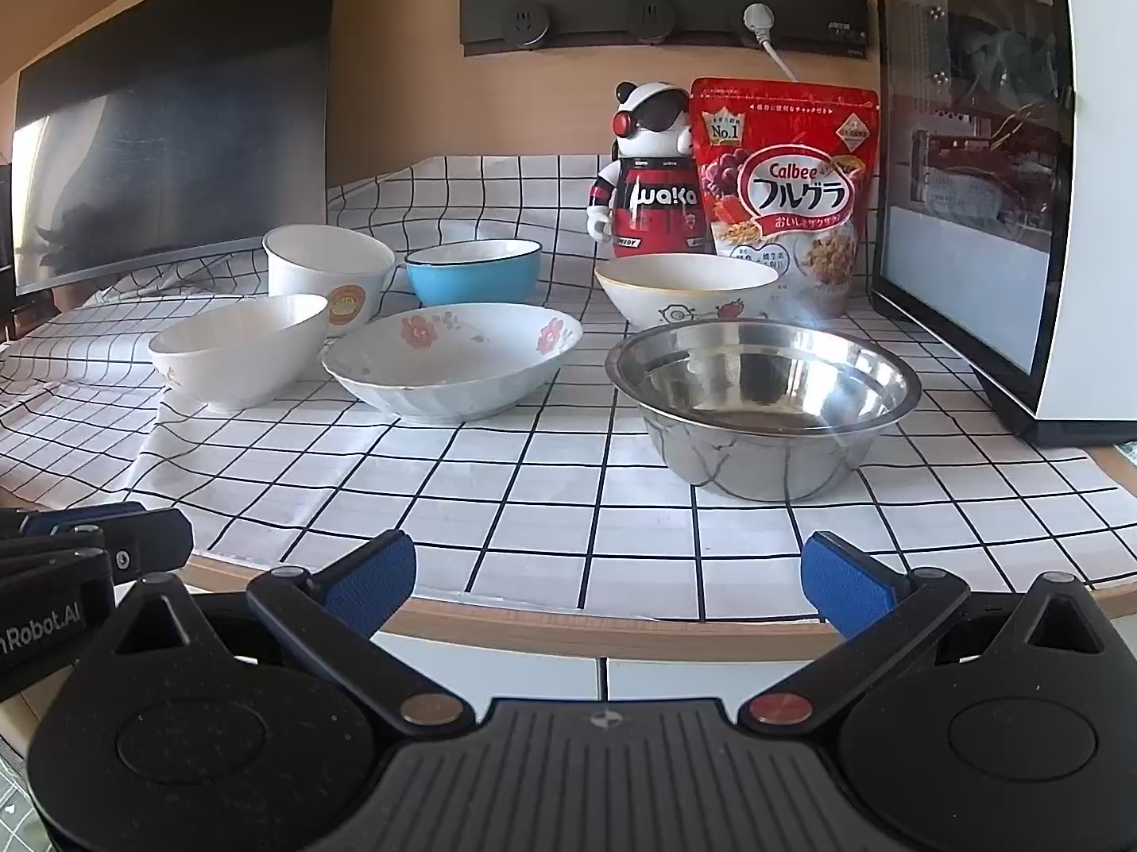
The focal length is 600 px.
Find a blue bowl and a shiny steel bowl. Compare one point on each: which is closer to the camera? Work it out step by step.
Blue bowl: at (475, 273), depth ≈ 52.5 cm
Shiny steel bowl: at (765, 408), depth ≈ 35.6 cm
Depths: 35.6 < 52.5
Closer to the camera: shiny steel bowl
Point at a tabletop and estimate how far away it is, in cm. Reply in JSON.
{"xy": [995, 575], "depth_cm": 22.3}
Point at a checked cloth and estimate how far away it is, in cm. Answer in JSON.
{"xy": [519, 495], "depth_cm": 30.5}
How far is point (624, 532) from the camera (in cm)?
27.4
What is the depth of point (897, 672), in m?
0.063
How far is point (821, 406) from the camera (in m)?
0.339
